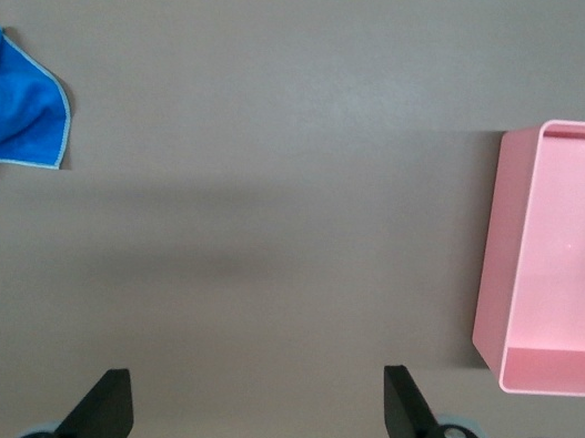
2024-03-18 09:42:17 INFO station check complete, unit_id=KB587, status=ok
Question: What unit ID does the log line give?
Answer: The log line gives the unit ID as KB587.

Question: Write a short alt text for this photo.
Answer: A blue cloth and a pink bin lie on a plain grey surface, with two black gripper fingers at the bottom edge.

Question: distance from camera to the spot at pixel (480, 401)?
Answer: 62.9 centimeters

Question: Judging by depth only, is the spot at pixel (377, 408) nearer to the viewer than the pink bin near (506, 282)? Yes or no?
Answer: No

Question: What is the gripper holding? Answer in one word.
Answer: Nothing

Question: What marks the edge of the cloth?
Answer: The cloth has a lighter blue trim along its edge.

